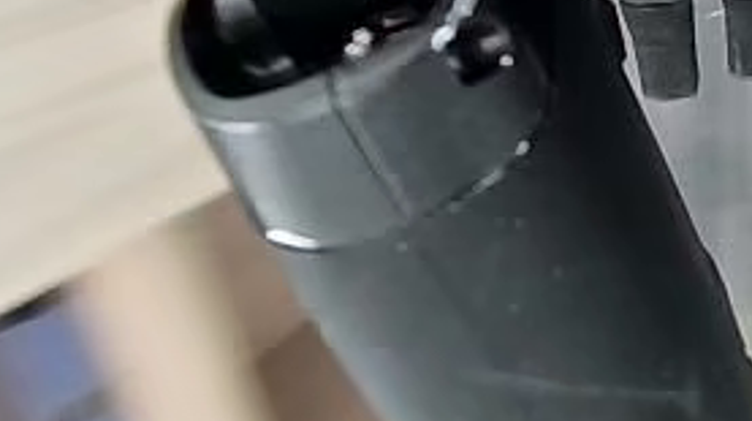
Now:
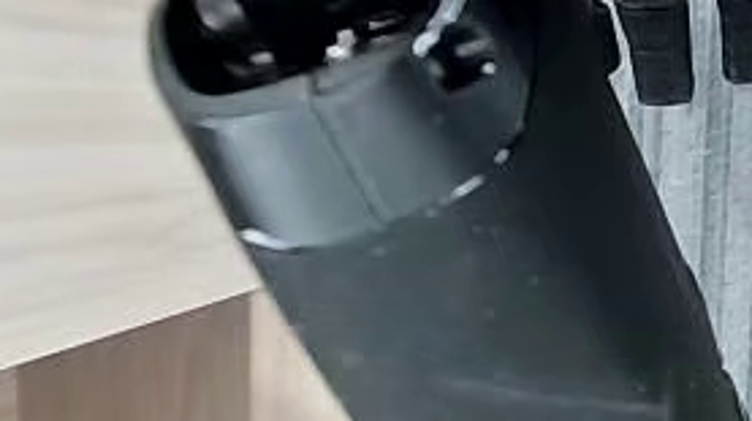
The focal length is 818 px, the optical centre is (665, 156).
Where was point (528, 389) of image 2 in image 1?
moved
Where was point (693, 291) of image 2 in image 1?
on the gripper
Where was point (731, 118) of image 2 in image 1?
out of view
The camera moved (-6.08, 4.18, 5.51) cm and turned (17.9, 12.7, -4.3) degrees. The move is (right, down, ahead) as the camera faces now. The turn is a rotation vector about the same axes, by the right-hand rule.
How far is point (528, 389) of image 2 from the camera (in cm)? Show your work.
Same point in image 1: it moved, so can't triangulate
Depth ~ 7.1 cm
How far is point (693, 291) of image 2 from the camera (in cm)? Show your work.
Same point in image 1: it moves with the camera, so can't triangulate
Depth ~ 8.1 cm
